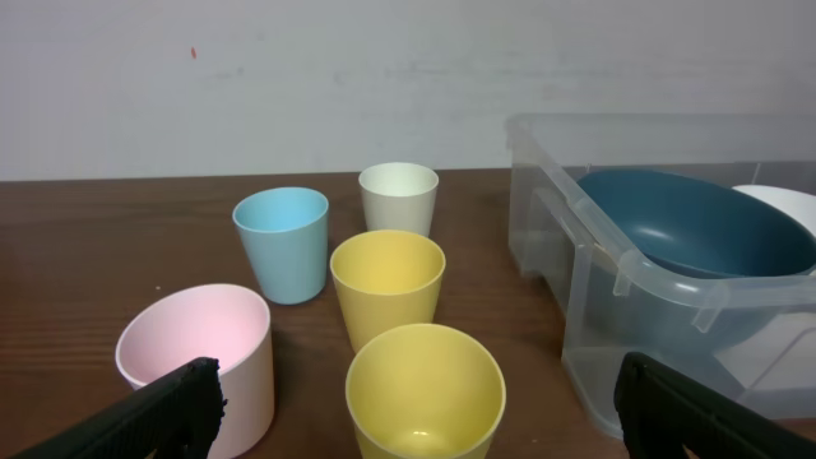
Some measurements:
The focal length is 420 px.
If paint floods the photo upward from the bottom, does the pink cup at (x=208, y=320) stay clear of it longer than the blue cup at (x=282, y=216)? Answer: No
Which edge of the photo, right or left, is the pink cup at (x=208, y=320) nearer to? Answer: Left
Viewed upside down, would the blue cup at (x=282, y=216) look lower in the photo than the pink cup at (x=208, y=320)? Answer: Yes
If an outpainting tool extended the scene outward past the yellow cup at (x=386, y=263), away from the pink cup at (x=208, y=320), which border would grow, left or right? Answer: Right
